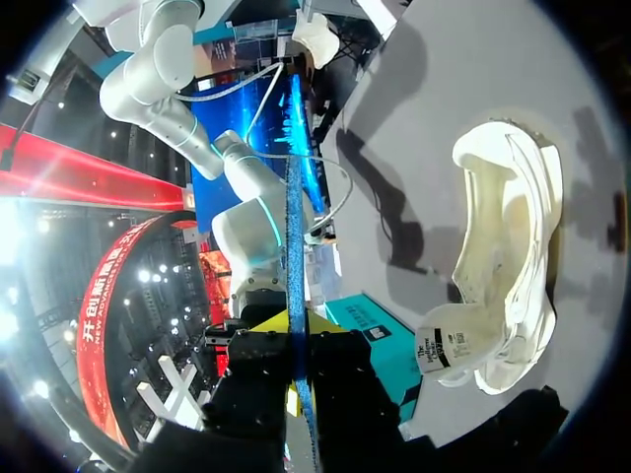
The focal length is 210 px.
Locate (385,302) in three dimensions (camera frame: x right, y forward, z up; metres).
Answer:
(0.212, 0.531, -0.184)

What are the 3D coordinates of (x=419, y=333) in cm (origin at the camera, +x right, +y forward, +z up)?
(8.3, 12.8, -7.4)

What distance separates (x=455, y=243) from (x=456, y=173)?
10.3 cm

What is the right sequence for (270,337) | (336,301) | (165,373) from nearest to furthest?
(270,337)
(336,301)
(165,373)

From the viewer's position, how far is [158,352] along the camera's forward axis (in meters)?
3.687

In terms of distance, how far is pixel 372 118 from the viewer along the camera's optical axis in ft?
1.363

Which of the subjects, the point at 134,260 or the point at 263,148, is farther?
the point at 134,260

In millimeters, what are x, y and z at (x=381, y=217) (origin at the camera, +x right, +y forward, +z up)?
(178, 490, 45)

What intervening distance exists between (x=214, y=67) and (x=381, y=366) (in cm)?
605.0

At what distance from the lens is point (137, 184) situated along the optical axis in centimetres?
353.7

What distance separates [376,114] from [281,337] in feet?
1.546

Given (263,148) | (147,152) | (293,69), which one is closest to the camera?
(263,148)

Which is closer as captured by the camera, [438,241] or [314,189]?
[438,241]

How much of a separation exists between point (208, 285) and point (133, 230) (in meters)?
3.053

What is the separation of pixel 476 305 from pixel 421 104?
299 millimetres

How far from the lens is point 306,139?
6.862 feet

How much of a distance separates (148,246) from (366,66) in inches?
223.22

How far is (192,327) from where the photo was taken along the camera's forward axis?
5538mm

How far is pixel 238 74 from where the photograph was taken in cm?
377.7

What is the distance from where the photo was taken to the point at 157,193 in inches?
169.16

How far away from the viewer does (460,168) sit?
0.216 m

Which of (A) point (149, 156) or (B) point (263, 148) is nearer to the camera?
(B) point (263, 148)

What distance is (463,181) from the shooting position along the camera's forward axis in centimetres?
21.8
